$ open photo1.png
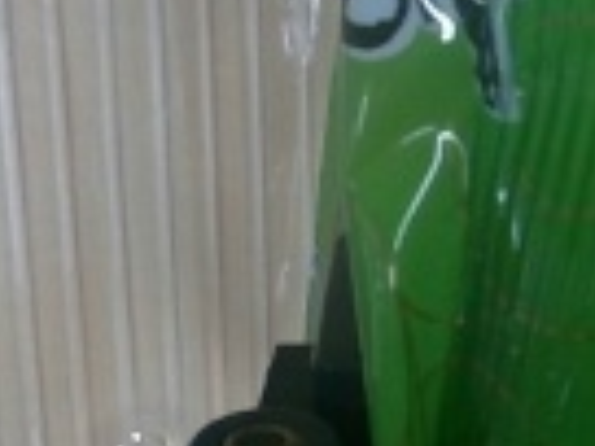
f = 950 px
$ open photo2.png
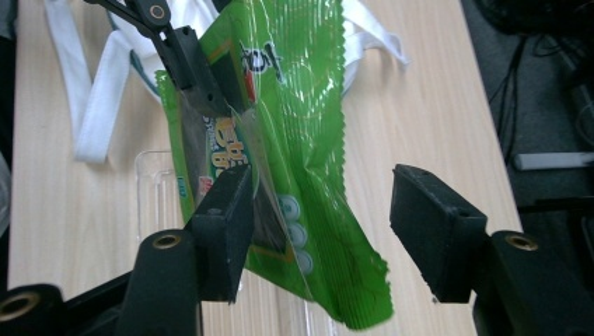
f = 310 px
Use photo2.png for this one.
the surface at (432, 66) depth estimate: 45.1 cm.
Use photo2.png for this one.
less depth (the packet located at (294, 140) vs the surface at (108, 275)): The packet located at (294, 140).
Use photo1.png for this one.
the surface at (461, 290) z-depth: 6.4 cm.
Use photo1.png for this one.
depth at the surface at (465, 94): 6.1 cm.
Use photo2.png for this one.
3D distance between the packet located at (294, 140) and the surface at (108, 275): 28.9 cm.
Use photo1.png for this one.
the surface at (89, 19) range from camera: 20.5 cm.
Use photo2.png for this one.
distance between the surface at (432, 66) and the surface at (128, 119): 41.5 cm.
